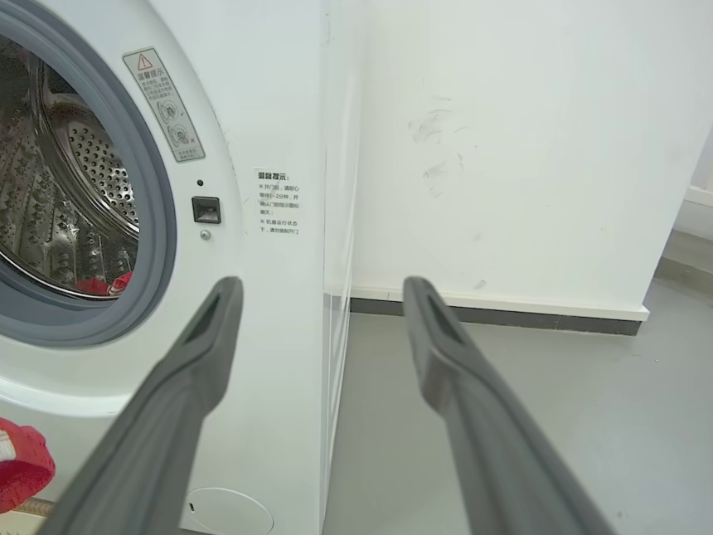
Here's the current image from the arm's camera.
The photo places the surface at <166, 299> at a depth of 37 cm.
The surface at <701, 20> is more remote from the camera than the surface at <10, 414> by 31 cm.
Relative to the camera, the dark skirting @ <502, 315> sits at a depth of 103 cm.
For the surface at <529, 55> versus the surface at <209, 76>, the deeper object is the surface at <529, 55>.
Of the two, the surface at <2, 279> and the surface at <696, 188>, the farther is the surface at <696, 188>.
